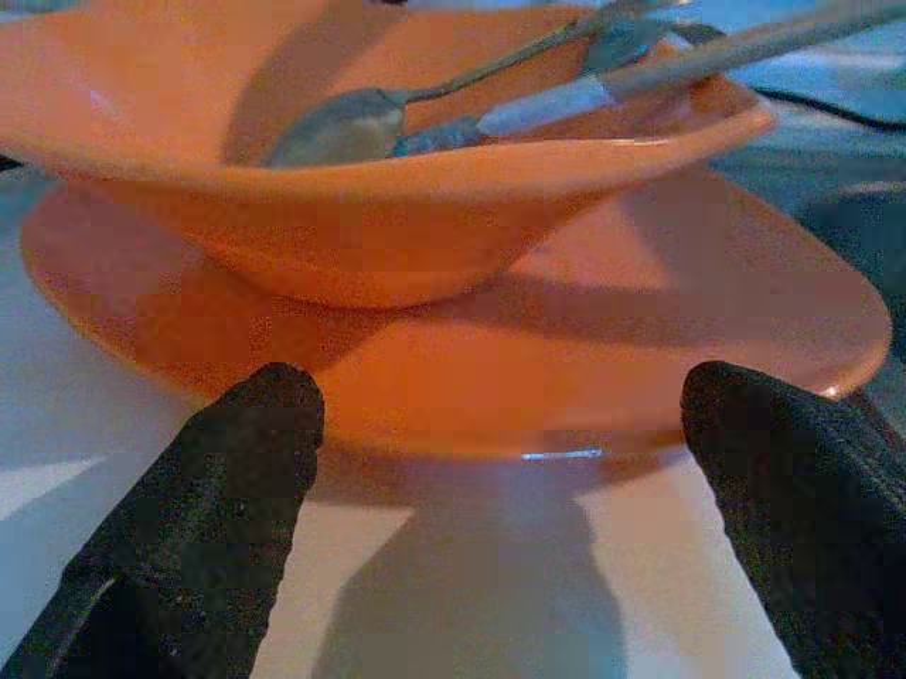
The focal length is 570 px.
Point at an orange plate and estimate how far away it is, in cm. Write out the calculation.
Pixel: (568, 357)
Edge pixels: (80, 329), (884, 306)
Size in the image = sqrt((884 - 80)^2 + (329 - 306)^2) = 804 px
Physical size: about 18.6 cm
Depth = focal length * physical size / size in the image = 570 * 18.6 / 804 = 13.2 cm
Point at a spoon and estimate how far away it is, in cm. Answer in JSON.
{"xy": [357, 126], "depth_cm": 16.4}
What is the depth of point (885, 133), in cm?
33.6
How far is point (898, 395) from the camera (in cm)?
14.3
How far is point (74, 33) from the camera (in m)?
0.147
